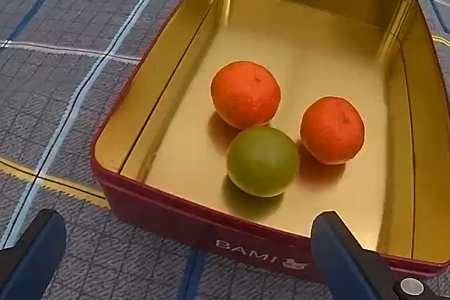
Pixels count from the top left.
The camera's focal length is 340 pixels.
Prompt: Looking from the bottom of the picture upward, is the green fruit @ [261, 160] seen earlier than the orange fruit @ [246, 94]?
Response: yes

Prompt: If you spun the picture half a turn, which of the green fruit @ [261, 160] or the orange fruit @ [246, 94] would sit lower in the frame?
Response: the orange fruit

